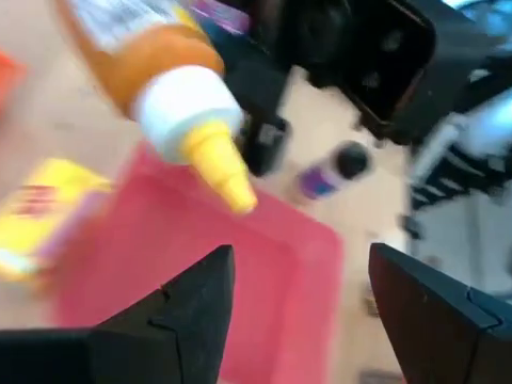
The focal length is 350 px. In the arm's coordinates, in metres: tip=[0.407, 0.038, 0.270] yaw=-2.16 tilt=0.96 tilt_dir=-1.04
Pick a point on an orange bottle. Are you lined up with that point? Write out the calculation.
Orange bottle: pixel (153, 59)
Going straight down, the gripper lands at: (125, 331)
Offset right in the picture ~ -0.056 m, ignoring height (the point only appears right of the landing spot because of the viewpoint)
Offset up in the picture ~ 0.047 m
Picture right, in the arm's axes = (cos(yaw), sin(yaw)) = (cos(-2.16), sin(-2.16)) = (-0.556, -0.831)
Picture up, in the arm's axes = (-sin(yaw), cos(yaw)) = (0.831, -0.556)
Move = offset right * picture right + offset up * picture up = -0.056 * (-0.556, -0.831) + 0.047 * (0.831, -0.556) = (0.070, 0.020) m
Target = tip + move = (0.407, 0.038) + (0.070, 0.020) = (0.477, 0.058) m
Length of the move = sqrt(0.070**2 + 0.020**2) = 0.073 m
Lined up (within 0.02 m)? 0.073 >= 0.02, so no
